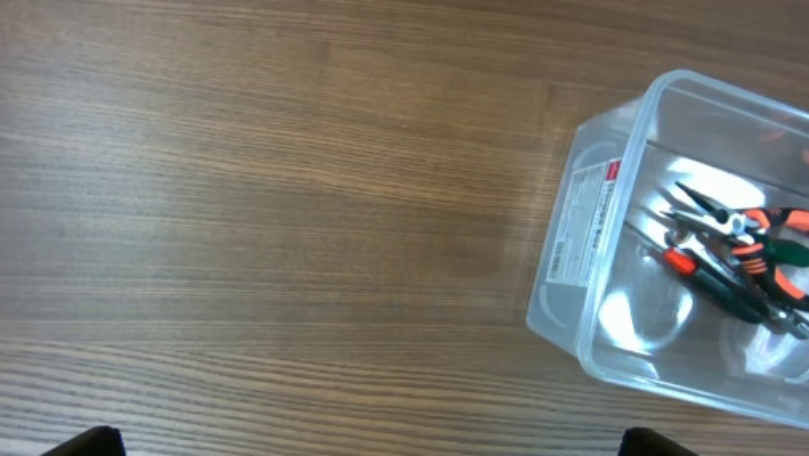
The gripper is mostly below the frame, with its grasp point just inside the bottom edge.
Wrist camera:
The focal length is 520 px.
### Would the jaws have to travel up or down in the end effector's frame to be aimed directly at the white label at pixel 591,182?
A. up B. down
B

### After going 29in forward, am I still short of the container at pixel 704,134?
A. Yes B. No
B

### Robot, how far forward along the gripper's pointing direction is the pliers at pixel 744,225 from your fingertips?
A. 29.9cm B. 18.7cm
A

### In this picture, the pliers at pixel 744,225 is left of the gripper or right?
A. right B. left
A

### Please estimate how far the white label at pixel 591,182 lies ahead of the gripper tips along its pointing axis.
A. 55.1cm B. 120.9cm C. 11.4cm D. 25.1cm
D

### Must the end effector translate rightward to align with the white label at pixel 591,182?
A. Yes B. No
A

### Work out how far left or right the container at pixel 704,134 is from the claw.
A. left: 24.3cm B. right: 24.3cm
B

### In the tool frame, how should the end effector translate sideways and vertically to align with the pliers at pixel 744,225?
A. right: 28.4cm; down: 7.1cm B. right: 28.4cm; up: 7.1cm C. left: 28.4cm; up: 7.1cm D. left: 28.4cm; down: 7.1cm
A

